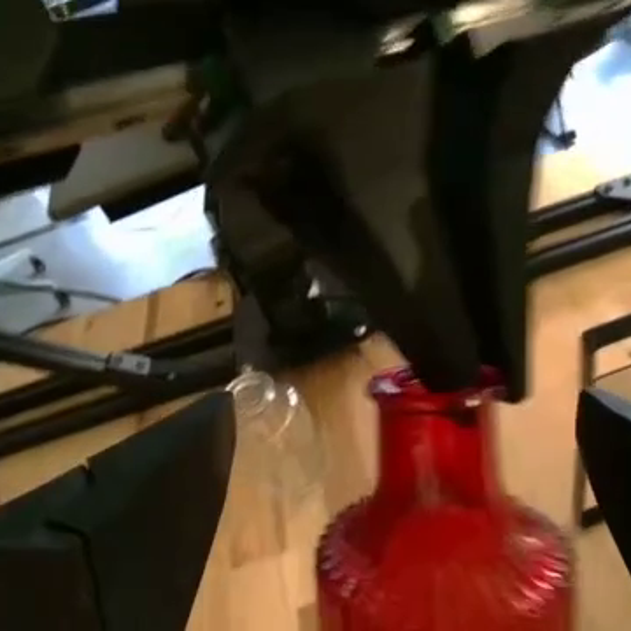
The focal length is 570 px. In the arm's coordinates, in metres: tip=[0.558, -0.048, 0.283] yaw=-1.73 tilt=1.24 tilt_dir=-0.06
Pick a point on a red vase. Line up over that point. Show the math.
Red vase: pixel (442, 560)
Going straight down, the gripper lands at: (423, 455)
Offset right in the image: about 0.001 m
Offset up in the image: about -0.018 m
Image right, in the arm's axes = (cos(yaw), sin(yaw)) = (cos(-1.73), sin(-1.73)) = (-0.159, -0.987)
Image up, in the arm's axes = (-sin(yaw), cos(yaw)) = (0.987, -0.159)
Move = offset right * image right + offset up * image up = 0.001 * (-0.159, -0.987) + (-0.018) * (0.987, -0.159) = (-0.018, 0.002) m
Goal = tip + move = (0.558, -0.048) + (-0.018, 0.002) = (0.540, -0.046) m
Distance to move = sqrt((-0.018)^2 + 0.002^2) = 0.018 m
Already lined up (within 0.02 m)? 0.018 < 0.02, so yes
